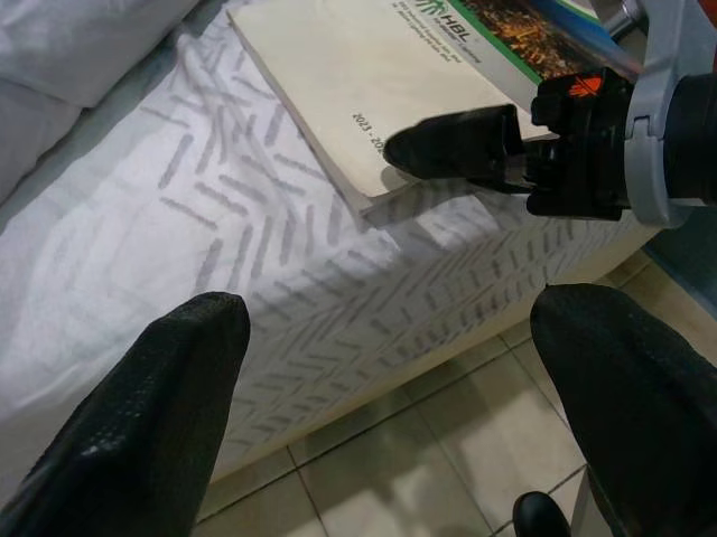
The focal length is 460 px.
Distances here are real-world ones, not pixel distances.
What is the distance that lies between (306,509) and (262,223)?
0.485 metres

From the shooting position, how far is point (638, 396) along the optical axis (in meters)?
0.065

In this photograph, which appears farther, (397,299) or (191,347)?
(397,299)

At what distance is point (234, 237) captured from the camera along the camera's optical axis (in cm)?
23.6

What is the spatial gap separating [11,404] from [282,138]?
0.188 meters

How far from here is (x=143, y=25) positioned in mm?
262

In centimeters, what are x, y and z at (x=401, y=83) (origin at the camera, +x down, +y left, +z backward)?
(-12.5, -3.0, -30.2)

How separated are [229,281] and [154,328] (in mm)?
154

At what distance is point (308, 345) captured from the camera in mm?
282

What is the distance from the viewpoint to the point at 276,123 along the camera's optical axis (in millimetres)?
272

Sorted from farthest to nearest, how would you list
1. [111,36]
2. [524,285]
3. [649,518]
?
1. [524,285]
2. [111,36]
3. [649,518]

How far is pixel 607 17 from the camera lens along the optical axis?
0.570 ft

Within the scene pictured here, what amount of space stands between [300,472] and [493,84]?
0.529 meters

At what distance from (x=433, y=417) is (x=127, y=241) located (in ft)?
1.781

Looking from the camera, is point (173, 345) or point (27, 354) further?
point (27, 354)

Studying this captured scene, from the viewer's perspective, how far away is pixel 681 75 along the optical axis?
15.1cm

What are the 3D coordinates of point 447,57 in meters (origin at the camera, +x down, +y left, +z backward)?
(-0.153, -0.066, -0.324)

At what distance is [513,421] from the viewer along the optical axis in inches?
26.42

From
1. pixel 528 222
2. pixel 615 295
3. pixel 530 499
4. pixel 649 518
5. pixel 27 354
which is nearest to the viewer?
pixel 649 518

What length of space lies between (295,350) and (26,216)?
15.8cm

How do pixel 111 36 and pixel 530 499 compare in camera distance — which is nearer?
pixel 111 36

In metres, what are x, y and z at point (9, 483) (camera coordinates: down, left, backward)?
(0.111, 0.178, -0.230)

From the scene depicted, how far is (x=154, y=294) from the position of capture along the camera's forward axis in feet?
0.713
